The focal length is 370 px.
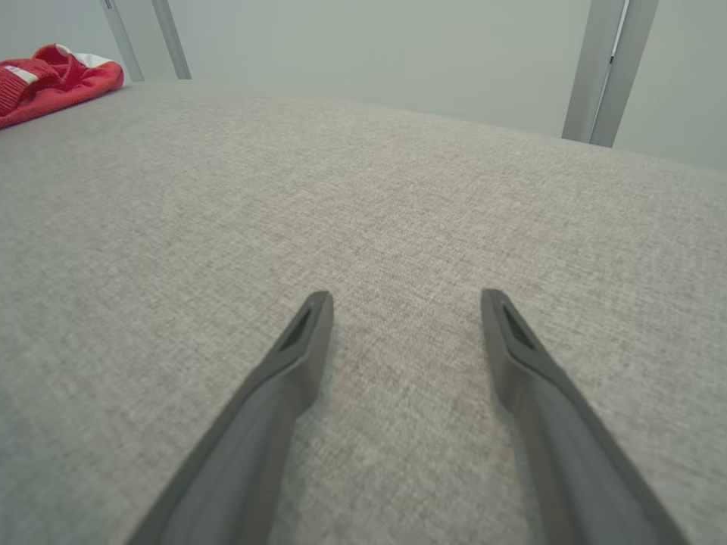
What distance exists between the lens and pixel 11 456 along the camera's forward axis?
9.6 centimetres

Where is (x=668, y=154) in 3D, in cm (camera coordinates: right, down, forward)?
(40.2, -15.7, 45.5)

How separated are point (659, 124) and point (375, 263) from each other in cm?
52.6

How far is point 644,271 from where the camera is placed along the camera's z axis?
11.7 cm

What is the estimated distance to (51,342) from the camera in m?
0.123

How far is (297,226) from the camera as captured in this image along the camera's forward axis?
6.16 inches

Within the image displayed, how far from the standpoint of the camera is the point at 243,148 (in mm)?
233

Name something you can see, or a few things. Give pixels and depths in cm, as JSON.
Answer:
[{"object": "garment", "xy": [6, 90], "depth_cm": 33.2}]

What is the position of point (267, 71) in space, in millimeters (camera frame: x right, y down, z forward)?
(-212, -447, 843)

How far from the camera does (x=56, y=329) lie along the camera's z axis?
0.127 m

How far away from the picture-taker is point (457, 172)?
0.188 m

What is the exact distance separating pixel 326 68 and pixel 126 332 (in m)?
0.740

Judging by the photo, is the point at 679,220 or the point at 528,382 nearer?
the point at 528,382

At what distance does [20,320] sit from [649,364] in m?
0.196

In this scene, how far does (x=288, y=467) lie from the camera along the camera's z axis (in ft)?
0.277

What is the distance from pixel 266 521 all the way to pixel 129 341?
0.079 m

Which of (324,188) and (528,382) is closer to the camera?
(528,382)

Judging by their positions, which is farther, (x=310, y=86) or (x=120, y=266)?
(x=310, y=86)
